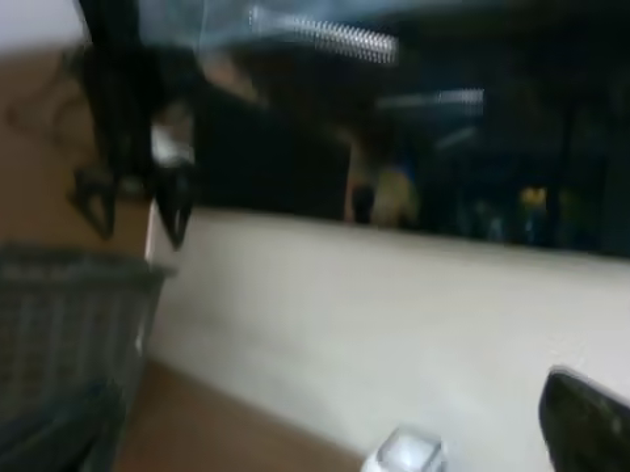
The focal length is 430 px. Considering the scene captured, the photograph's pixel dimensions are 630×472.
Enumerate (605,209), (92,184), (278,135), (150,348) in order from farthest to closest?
(150,348) > (278,135) > (605,209) > (92,184)

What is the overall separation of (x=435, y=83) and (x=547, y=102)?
6.53 inches

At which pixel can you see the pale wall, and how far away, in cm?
[442, 327], 68.0 cm

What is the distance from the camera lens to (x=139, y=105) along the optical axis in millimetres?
442

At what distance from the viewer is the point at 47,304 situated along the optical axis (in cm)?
53.4

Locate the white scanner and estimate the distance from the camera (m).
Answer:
[404,451], 0.619 m

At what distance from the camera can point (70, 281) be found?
0.548 metres

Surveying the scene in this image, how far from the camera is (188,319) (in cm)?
103.4

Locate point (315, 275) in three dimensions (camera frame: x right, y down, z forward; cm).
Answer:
(0.2, 7.8, 83.3)

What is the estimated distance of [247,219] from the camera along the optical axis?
3.142ft

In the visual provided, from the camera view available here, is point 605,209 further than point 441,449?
No

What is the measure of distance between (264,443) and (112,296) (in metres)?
0.369

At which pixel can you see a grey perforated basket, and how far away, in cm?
(22, 315), 51.7 cm

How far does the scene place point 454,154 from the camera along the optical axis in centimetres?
69.2

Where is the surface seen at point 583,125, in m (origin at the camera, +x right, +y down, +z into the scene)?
(0.380, -0.157, 0.582)

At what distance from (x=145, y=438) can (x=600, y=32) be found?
0.895 m

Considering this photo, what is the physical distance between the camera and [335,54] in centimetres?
73.9

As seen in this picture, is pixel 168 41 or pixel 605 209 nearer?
pixel 168 41

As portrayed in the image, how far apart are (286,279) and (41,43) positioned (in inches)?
23.17

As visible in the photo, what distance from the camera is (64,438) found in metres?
0.074
